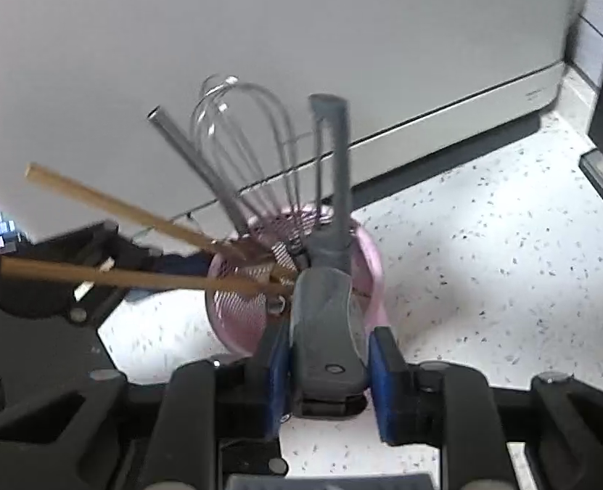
[request] Okay, the grey-handled utensil at x=329, y=331 versus the surface at x=490, y=235: which one's closer to the camera?
[reply] the grey-handled utensil at x=329, y=331
[request] Would you say the surface at x=192, y=409 is behind the surface at x=260, y=108, depth-wise, from the camera's view?
[reply] no
[request] How much distance separates the camera from the surface at x=162, y=417 (inches)?
[reply] about 3.1in
[request] Please report the distance between the lens and the surface at x=116, y=136. [inches]
[reply] about 9.9in
[request] Kindly provide the distance between the grey-handled utensil at x=329, y=331 and the surface at x=162, y=417. [inches]
[reply] about 2.7in
[request] Tell me how far into the scene the surface at x=424, y=398 sits, measured from the camera. [inches]
[reply] about 3.8in
